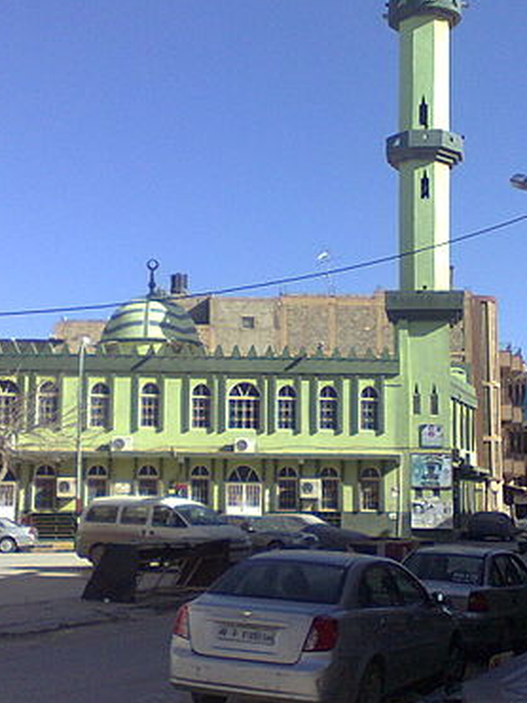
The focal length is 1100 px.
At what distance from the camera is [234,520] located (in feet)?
122

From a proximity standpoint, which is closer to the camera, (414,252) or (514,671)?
(514,671)

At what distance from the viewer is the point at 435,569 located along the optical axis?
13.4 meters

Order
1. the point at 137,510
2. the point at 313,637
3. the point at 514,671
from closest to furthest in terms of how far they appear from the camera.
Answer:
the point at 313,637 → the point at 514,671 → the point at 137,510

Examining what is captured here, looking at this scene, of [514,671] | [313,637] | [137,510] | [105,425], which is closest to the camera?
[313,637]

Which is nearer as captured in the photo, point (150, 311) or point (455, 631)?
point (455, 631)

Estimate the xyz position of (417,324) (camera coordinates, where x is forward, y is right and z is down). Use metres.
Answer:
(57.57, 8.05, -1.38)

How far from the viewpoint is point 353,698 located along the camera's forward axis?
875cm

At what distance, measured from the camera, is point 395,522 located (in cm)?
5421

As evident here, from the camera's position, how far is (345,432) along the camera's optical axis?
5522 cm

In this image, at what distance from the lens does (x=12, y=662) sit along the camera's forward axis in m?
12.6

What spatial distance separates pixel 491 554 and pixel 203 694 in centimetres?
557

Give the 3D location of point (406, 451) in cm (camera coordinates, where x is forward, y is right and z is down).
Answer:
(5528, 716, 503)

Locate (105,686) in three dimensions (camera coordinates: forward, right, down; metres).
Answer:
(10.84, -1.56, 3.30)

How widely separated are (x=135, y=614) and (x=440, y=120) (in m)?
45.9

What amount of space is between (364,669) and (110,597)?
1224cm

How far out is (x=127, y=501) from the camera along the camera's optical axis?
89.2 ft

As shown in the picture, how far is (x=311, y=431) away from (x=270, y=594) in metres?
45.9

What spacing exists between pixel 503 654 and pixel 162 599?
8.48 metres

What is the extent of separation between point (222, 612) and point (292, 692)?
2.88 feet

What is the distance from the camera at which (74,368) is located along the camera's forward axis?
5511cm

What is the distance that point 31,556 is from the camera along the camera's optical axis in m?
38.3

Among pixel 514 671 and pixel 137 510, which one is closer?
pixel 514 671
